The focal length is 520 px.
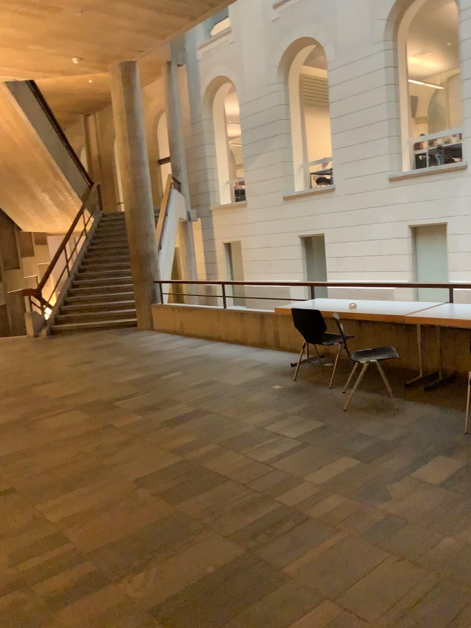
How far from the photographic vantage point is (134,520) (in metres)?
3.01

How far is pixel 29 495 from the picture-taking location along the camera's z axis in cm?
342

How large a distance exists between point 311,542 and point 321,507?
1.14ft

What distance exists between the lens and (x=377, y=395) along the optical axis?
4867 mm

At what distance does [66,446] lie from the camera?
4.21 metres

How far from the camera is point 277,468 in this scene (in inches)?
139

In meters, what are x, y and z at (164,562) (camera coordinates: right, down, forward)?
(-0.36, 1.25, 2.60)

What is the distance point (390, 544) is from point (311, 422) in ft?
5.91

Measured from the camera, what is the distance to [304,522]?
2840 mm

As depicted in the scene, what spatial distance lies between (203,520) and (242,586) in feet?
2.07

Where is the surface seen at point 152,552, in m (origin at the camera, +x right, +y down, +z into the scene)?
(-0.44, 1.24, 2.69)

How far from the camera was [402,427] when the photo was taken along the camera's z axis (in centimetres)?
409

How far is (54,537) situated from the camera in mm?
2895

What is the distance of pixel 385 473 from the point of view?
3.33m

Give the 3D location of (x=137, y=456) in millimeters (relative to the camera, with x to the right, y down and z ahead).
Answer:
(-746, 1086, 3922)
